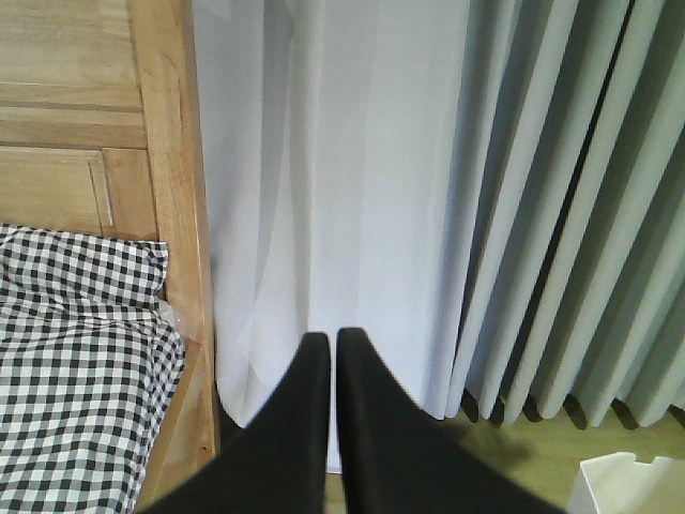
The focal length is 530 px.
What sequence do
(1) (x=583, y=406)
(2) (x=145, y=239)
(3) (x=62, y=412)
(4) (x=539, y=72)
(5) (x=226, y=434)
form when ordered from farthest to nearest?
(1) (x=583, y=406), (5) (x=226, y=434), (4) (x=539, y=72), (2) (x=145, y=239), (3) (x=62, y=412)

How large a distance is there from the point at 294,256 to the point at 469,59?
0.427 metres

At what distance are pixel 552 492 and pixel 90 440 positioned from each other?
985 millimetres

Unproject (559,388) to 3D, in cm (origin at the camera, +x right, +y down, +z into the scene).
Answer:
(52.1, 34.9, 124.1)

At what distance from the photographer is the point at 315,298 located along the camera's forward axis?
90.1 centimetres

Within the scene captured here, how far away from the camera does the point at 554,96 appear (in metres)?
0.948

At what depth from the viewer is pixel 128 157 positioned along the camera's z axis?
0.749 m

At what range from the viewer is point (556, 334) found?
3.928ft

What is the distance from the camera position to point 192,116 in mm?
726

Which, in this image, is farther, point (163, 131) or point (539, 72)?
point (539, 72)

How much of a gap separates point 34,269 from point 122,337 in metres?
0.184

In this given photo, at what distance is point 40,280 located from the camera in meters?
0.754

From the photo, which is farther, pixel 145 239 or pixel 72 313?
pixel 145 239

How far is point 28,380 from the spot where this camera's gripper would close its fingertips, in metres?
0.627

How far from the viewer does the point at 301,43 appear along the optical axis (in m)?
0.765

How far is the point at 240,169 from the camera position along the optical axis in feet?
2.895

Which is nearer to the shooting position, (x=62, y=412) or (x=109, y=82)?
(x=62, y=412)

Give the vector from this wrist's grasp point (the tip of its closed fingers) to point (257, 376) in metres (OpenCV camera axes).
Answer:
(-0.135, 0.224, 0.851)

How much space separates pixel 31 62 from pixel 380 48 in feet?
1.542

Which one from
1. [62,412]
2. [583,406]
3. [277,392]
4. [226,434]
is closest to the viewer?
[277,392]

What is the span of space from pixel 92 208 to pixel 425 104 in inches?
20.49

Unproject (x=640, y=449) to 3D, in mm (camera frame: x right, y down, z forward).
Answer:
(720, 497, 1265)

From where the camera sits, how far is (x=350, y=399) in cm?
9.3

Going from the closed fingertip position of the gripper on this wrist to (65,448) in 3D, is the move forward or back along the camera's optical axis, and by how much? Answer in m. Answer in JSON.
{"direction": "forward", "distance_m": 0.450}

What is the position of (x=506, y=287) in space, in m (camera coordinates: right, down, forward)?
(0.367, 0.108, 1.130)

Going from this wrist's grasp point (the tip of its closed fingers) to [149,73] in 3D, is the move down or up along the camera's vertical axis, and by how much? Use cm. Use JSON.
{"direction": "up", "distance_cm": 23.9}

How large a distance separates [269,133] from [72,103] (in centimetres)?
28.6
